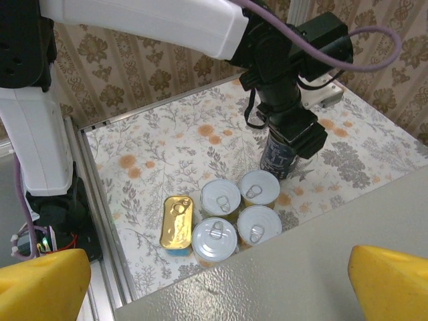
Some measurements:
Say whether the arm needs to shift left or right to align with the dark can located at (277, 160).
Right.

Distance from the end of the fingers to the flat oblong tin located at (177, 223), please. No need to be exact.
38 centimeters.

if the hand moves 70 centimeters straight ahead, does it still fall short of the dark can located at (277, 160)
(Y/N)
N.

